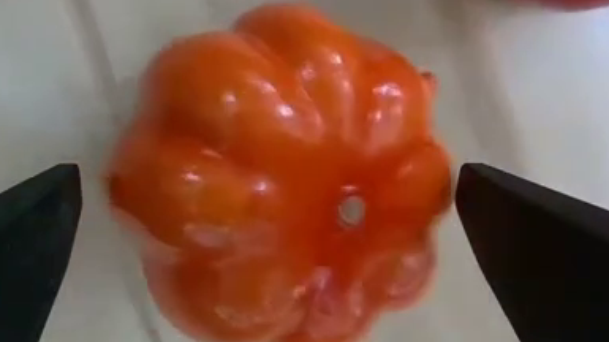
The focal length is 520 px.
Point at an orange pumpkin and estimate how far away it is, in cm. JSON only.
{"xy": [279, 173], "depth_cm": 9.8}
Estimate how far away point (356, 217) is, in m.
0.103
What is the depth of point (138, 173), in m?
0.102
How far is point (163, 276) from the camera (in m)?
0.104
